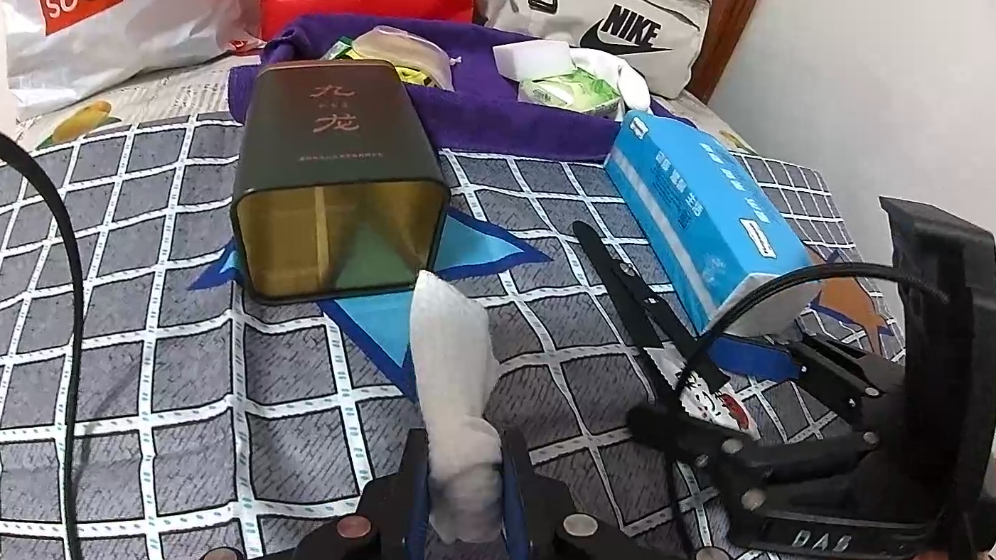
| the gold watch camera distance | not in view |
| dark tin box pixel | (335, 171) |
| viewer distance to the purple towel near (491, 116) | 25 centimeters |
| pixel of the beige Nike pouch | (599, 15) |
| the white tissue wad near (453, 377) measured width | 2 centimeters |
